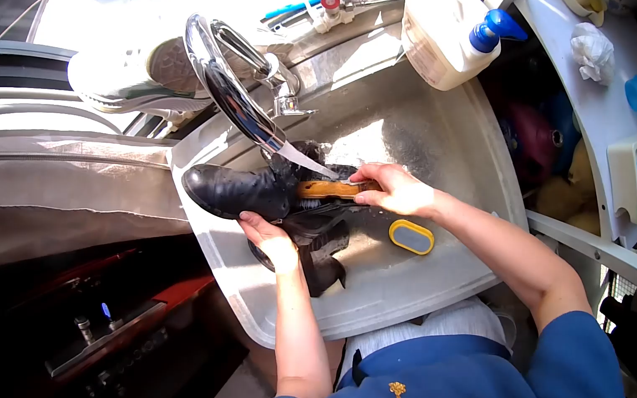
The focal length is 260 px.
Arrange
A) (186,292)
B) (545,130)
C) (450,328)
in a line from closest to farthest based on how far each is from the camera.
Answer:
(545,130), (450,328), (186,292)

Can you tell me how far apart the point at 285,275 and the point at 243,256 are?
10.48 inches

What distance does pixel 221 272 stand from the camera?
1.819 feet

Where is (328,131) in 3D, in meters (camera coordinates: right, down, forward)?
(0.024, -0.170, 0.637)

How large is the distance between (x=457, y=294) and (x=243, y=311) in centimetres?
48.1

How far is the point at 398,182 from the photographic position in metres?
0.34

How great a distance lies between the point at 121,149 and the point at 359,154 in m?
0.56

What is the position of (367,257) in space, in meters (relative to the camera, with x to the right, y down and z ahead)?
(0.132, 0.157, 0.671)

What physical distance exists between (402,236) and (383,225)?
0.220 ft

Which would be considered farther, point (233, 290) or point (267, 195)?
point (233, 290)

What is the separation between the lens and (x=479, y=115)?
0.39 meters

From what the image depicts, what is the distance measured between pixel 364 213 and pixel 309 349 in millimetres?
371

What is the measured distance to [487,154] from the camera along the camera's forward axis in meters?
0.41

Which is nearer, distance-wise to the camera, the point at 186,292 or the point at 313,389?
the point at 313,389

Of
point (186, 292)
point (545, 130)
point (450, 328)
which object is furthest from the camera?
point (186, 292)

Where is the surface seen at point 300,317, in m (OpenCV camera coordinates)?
(-0.029, 0.190, 0.382)

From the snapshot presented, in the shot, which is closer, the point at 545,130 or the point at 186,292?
the point at 545,130

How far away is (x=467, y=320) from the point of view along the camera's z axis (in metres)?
0.43

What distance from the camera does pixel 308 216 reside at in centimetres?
39.3

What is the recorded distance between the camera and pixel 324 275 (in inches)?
24.32

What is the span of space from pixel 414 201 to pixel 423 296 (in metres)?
0.26

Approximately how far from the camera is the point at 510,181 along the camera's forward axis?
1.256 ft

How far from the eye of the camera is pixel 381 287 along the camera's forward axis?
0.57 metres
